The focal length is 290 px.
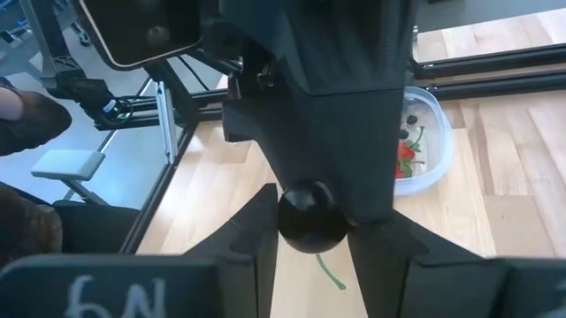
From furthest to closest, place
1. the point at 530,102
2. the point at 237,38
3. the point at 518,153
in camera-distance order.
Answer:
1. the point at 530,102
2. the point at 518,153
3. the point at 237,38

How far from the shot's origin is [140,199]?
21.98 inches

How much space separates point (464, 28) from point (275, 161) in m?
0.592

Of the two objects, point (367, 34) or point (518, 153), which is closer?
point (367, 34)

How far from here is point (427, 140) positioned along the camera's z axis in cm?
40.4

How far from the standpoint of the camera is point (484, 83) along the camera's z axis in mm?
421

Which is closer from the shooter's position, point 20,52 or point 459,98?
point 459,98

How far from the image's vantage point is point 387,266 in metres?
0.071

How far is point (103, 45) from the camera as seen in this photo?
0.387ft

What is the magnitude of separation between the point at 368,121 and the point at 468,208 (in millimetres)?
331

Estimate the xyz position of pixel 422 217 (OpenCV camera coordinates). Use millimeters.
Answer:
(162, 72, 342)

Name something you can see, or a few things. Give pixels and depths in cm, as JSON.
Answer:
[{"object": "dark round berry", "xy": [311, 216], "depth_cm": 8.7}]

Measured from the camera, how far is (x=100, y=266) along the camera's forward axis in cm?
3.5

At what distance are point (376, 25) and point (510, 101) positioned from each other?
1.477 ft

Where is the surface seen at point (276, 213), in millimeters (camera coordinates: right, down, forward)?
(-3, 17, 90)

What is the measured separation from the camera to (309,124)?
0.247ft

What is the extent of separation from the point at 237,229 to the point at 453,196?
0.350 m

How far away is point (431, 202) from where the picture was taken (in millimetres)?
350
